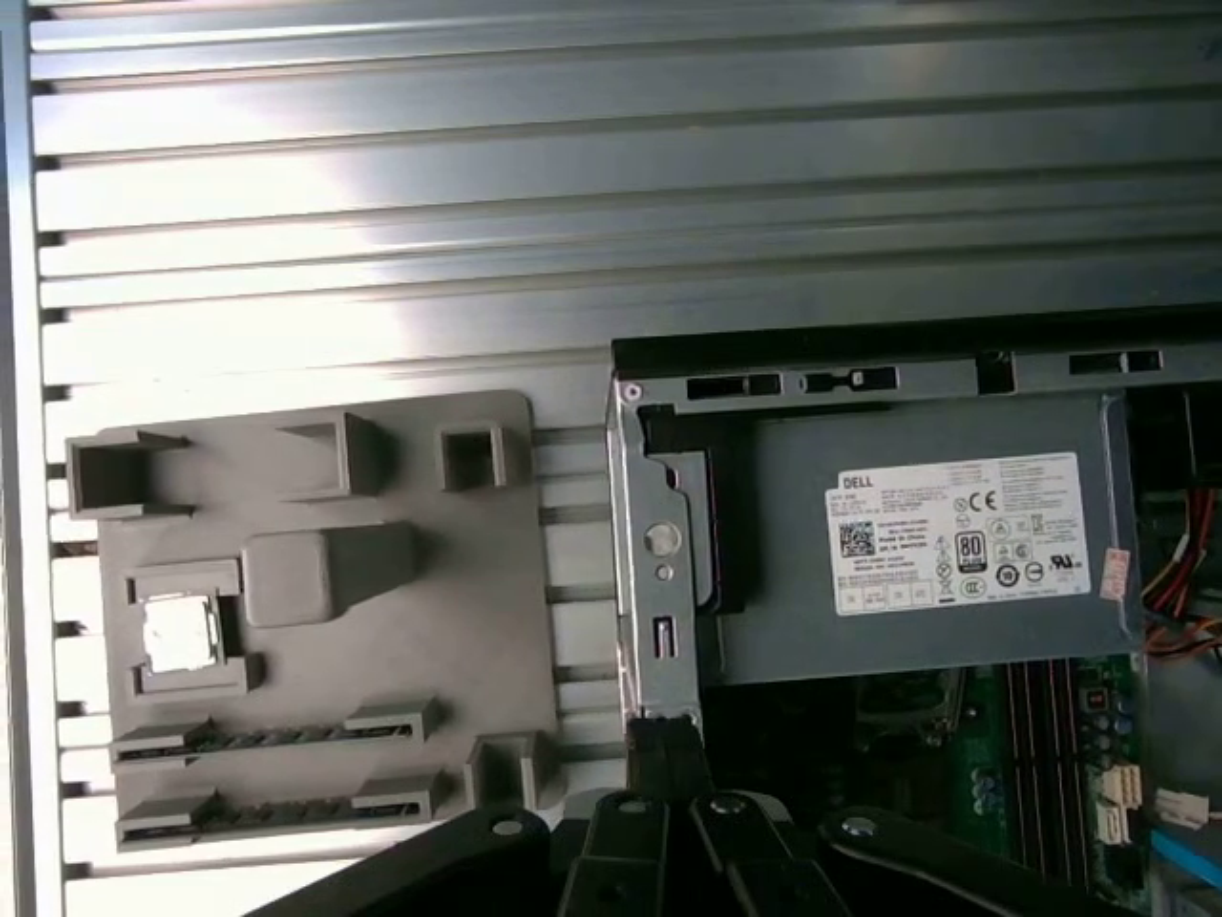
Which side of the cpu, left or right as the camera sees it, would you poke so that it slides farther from the grey power supply? right
If someone pokes the right side of the grey power supply from the camera's perspective, does it slide closer or farther with respect to the cpu? closer
With only the camera's flash as light, would the cpu receive less flash light than the grey power supply? yes
